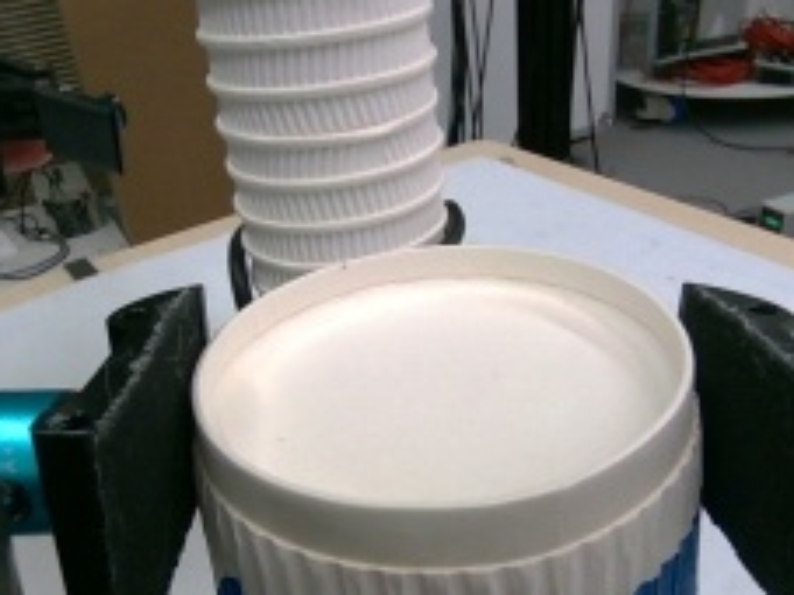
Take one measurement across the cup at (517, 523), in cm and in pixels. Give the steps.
Real size ≈ 5.6 cm
Edges: (204, 523), (694, 523)
Apparent size = 694 - 204 = 490 px
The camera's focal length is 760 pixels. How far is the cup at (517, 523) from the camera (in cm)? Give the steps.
Distance from the camera = focal length * real size / apparent size = 760 * 5.6 / 490 = 8.7 cm
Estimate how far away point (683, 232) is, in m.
0.548
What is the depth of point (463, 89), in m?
1.330
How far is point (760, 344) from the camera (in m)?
0.088
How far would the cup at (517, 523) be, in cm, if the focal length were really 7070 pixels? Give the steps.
Distance from the camera = focal length * real size / apparent size = 7070 * 5.6 / 490 = 80.8 cm
